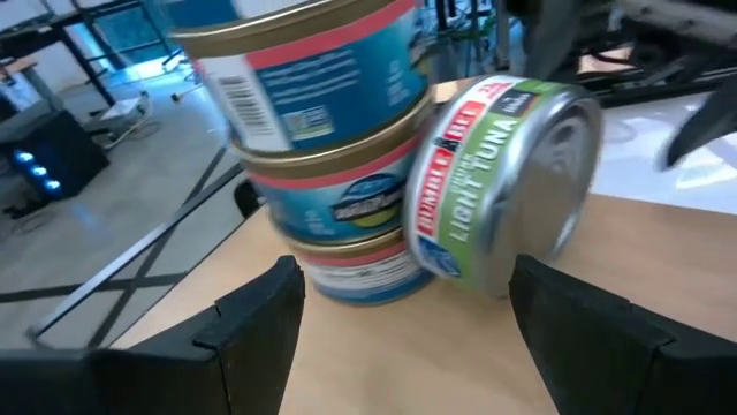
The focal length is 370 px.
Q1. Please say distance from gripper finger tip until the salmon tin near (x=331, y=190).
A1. 4.1 centimetres

